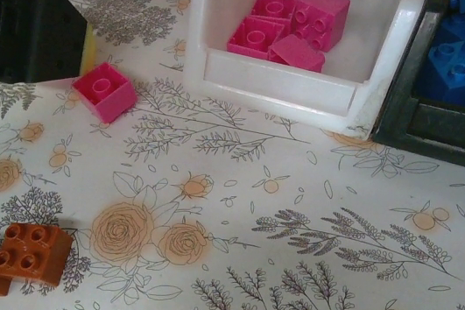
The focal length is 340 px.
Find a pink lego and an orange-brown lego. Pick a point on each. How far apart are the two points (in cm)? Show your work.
Pink lego: at (108, 94), depth ≈ 24.0 cm
Orange-brown lego: at (33, 253), depth ≈ 19.2 cm
Difference across the image ≈ 10.9 cm
Depth difference = 24.0 - 19.2 = 4.8 cm
Straight-line distance = sqrt(difference across the image^2 + depth difference^2) = sqrt(10.9^2 + 4.8^2) = 11.9 cm
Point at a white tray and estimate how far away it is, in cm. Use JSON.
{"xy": [341, 100], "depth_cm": 19.0}
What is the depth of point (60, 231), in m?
0.20
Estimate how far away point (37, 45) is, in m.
0.20
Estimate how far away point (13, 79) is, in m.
0.20
